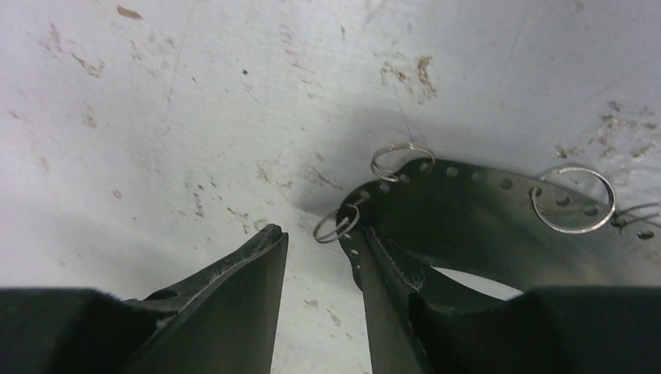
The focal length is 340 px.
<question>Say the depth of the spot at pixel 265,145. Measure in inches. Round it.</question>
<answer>6 inches</answer>
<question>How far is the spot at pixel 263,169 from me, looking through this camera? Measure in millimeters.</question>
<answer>160 millimeters</answer>
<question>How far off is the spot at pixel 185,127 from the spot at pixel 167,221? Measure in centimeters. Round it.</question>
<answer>7 centimeters</answer>
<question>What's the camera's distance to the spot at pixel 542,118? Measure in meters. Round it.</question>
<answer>0.11 meters</answer>
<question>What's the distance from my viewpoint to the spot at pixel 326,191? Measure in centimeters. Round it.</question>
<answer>15 centimeters</answer>
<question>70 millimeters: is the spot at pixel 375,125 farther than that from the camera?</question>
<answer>Yep</answer>
